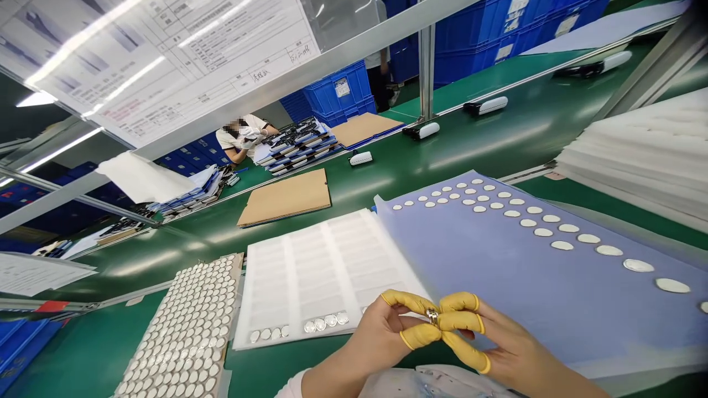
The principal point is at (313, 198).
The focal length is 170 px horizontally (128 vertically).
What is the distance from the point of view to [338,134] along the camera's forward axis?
79.90 inches

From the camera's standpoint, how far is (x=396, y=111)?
3.907ft

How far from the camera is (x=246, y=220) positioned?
876mm

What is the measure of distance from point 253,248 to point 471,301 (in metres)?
0.640

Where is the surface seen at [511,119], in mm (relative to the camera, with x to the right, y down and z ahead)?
(966, -513, 848)

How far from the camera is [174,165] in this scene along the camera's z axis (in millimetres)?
4000

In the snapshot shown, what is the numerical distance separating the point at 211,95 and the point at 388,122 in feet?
6.451

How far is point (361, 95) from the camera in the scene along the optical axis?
1279 millimetres

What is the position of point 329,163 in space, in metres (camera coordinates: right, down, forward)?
(0.089, -0.279, 1.053)

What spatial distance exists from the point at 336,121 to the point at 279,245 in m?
1.309

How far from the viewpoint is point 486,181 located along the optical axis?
0.549 metres

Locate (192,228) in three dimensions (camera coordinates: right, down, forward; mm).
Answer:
(-1112, 369, 1587)

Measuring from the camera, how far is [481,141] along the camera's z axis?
869 millimetres

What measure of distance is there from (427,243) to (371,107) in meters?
1.455

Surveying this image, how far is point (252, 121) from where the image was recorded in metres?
1.311

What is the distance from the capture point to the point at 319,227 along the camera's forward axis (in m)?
0.614

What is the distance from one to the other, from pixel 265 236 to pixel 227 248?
44.0 centimetres

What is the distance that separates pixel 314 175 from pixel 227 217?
112.6 centimetres
